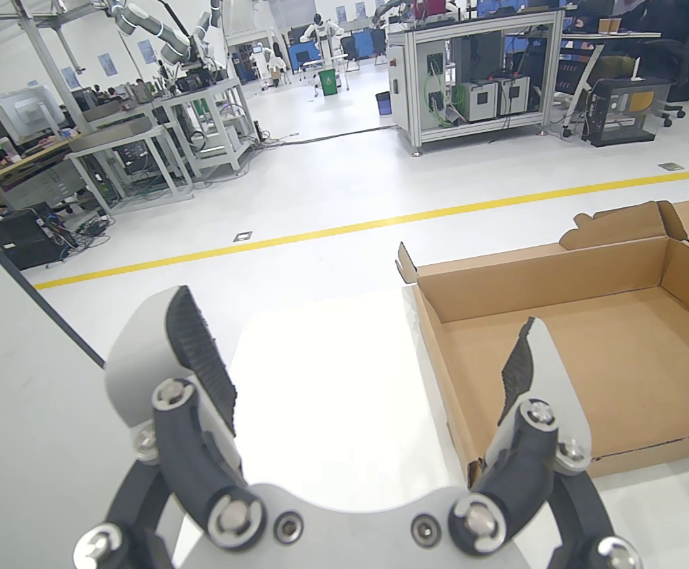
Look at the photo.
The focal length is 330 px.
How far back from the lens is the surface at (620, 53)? 95 inches.
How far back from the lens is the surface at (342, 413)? 13 inches.
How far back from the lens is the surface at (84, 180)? 127 inches.
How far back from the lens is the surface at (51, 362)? 18 inches.
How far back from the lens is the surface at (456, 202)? 85 inches.
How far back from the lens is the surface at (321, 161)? 131 inches.
